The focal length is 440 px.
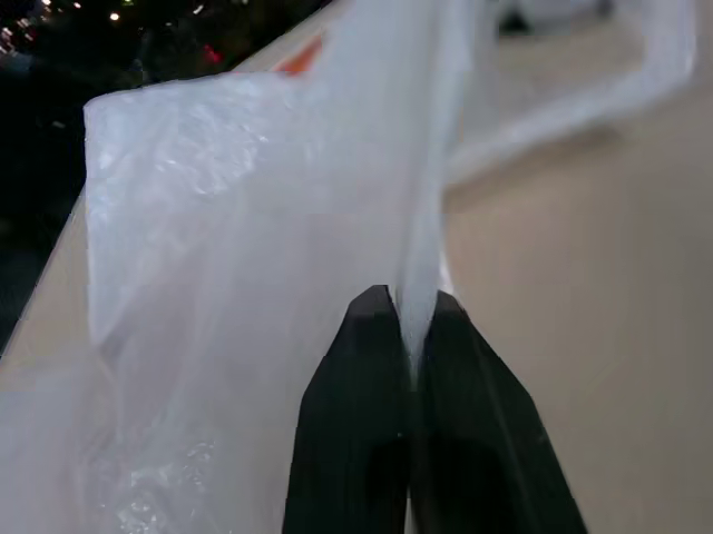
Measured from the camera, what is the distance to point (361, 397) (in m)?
0.061

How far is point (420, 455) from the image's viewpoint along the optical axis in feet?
0.204

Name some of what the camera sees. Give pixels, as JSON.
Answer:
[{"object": "plastic bag", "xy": [257, 256]}]

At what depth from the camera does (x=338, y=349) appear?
7.1 cm

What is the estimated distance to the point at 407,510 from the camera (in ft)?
0.204

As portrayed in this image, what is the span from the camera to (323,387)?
6.5 centimetres

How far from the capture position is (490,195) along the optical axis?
198 mm

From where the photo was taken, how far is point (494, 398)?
0.061m
